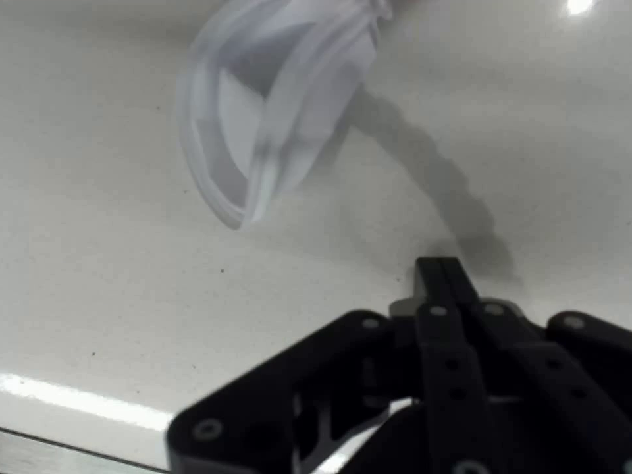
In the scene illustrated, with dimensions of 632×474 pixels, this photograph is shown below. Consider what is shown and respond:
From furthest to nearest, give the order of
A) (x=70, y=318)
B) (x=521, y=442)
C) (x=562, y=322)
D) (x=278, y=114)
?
(x=70, y=318) > (x=278, y=114) > (x=562, y=322) > (x=521, y=442)

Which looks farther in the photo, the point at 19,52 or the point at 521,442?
the point at 19,52

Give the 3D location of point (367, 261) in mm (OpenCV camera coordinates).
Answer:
(19, 9, 176)

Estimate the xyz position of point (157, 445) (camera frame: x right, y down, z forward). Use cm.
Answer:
(-2.6, 3.4, 8.2)

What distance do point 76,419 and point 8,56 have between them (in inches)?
5.79

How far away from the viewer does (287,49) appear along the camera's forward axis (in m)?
0.155

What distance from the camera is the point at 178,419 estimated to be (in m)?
0.090

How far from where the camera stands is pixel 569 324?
11.5cm

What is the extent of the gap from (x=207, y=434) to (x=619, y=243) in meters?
0.147

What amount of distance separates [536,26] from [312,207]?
0.100 meters

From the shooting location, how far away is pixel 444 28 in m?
0.168

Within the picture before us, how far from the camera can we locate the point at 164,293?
19.1 cm

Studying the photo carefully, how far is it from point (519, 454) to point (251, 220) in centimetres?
12.3

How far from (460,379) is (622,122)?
0.398 ft

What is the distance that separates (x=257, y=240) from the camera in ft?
0.602

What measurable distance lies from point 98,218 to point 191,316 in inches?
2.12

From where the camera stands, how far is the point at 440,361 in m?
0.096

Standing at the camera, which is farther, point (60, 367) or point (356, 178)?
point (60, 367)

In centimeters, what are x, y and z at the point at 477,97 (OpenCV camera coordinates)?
(5.7, -4.9, 16.6)

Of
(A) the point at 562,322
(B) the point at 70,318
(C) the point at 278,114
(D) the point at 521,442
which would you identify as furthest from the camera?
(B) the point at 70,318

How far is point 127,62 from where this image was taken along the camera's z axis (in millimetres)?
191

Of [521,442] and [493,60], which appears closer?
[521,442]

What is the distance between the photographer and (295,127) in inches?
6.22
